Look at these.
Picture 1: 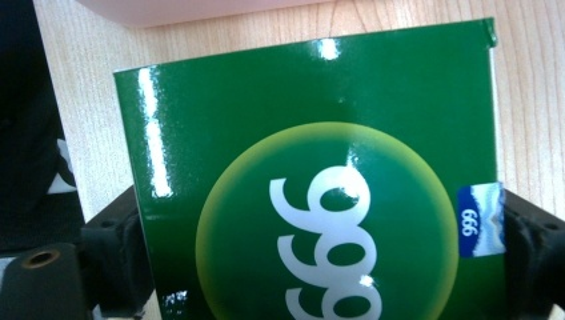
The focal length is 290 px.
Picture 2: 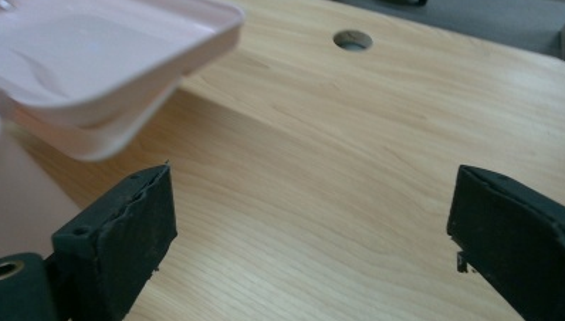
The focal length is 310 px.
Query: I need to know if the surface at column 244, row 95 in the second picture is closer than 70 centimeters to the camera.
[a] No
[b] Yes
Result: b
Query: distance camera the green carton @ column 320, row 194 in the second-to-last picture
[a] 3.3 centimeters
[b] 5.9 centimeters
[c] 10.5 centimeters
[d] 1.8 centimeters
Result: b
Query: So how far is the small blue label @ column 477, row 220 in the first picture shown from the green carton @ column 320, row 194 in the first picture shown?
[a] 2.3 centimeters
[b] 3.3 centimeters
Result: b
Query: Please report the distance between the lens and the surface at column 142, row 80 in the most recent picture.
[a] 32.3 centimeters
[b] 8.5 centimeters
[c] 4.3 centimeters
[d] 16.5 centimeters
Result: d
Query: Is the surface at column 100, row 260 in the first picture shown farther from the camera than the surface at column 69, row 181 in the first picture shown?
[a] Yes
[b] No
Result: b
